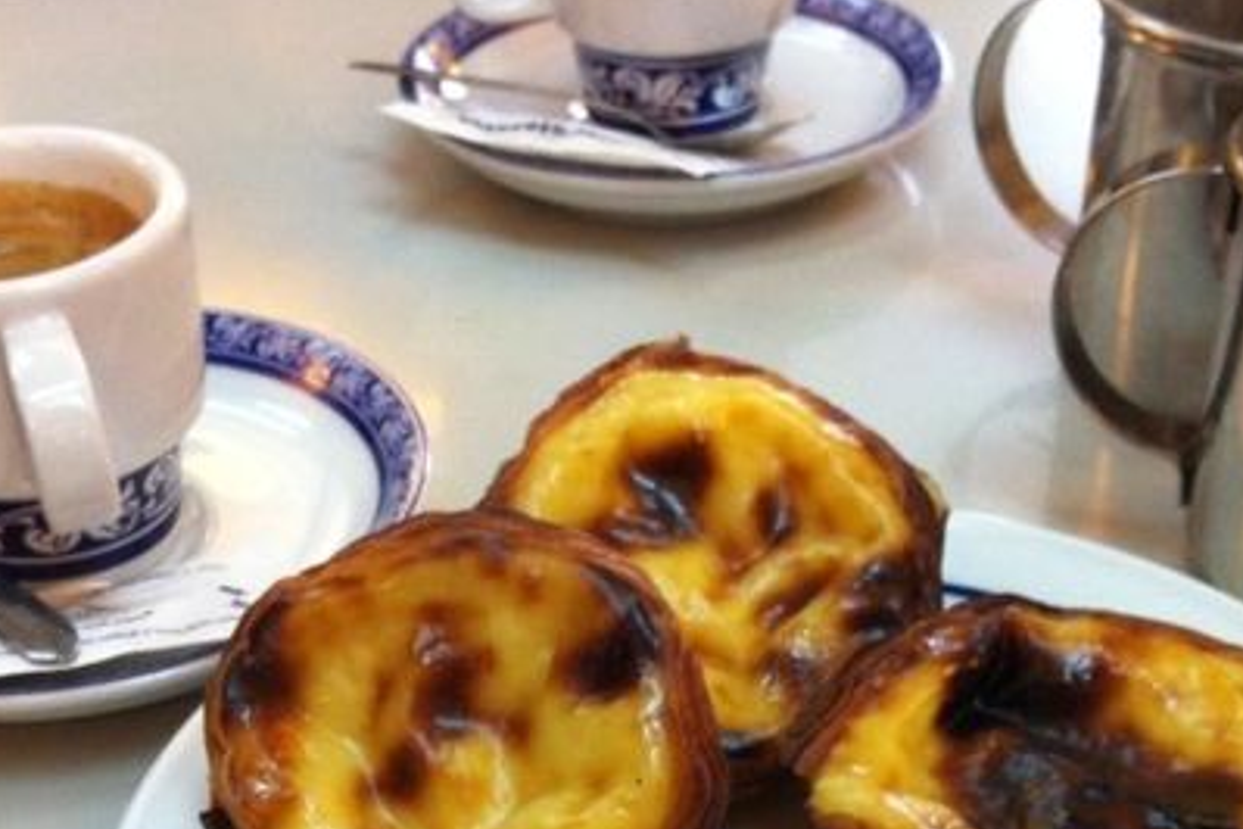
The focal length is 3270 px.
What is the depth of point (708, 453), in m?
0.510
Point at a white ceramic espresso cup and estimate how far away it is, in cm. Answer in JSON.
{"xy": [29, 353], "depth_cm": 52.2}
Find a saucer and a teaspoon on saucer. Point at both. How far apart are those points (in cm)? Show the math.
Saucer: at (808, 79), depth ≈ 70.0 cm
Teaspoon on saucer: at (581, 107), depth ≈ 68.2 cm
Difference across the image ≈ 4.9 cm
Depth difference = 70.0 − 68.2 = 1.8 cm
Total distance = √(difference across the image² + depth difference²) = √(4.9² + 1.8²) = 5.2 cm
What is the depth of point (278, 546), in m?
0.566
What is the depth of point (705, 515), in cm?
50.8
